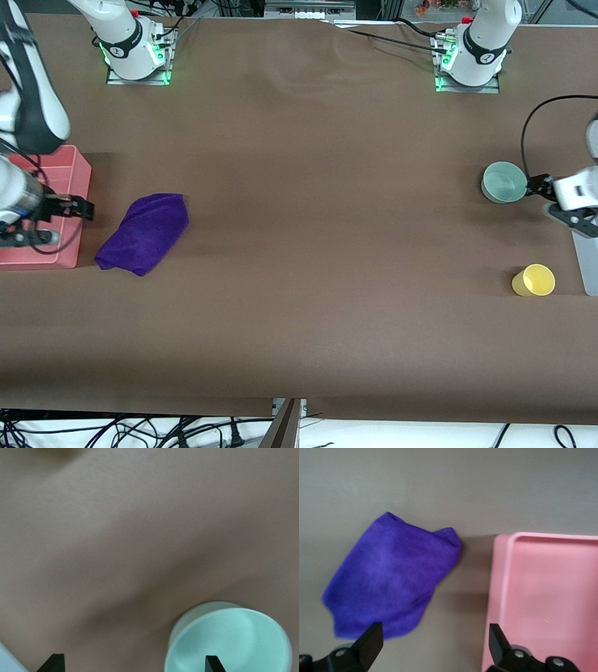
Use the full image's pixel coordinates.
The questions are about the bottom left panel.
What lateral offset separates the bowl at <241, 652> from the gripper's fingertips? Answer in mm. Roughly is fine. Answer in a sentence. To line the gripper up with the bowl at <241, 652>, it needs to move 114 mm to the right.
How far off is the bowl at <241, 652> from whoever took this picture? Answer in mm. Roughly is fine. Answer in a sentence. The distance between the camera and the bowl at <241, 652> comes out to 273 mm.
